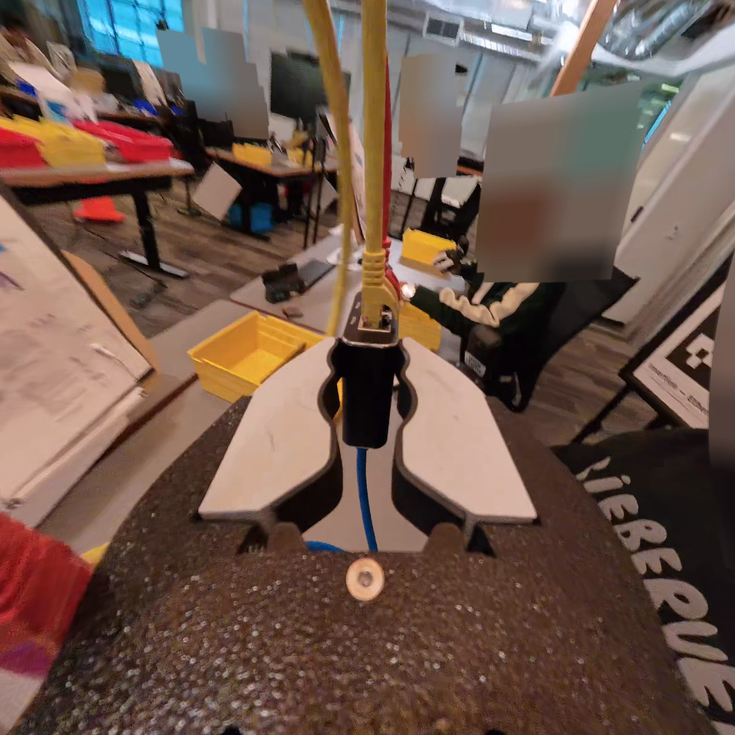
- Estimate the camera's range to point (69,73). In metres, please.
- Approximately 3.21 m.
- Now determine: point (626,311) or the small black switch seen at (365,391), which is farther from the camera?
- Point (626,311).
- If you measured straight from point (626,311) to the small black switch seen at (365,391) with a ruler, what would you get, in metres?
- Approximately 4.61 m.
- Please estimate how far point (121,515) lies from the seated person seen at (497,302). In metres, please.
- Approximately 0.98 m.
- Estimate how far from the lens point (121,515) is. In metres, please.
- Approximately 0.45 m.
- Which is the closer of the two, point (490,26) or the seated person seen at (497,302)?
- The seated person seen at (497,302).
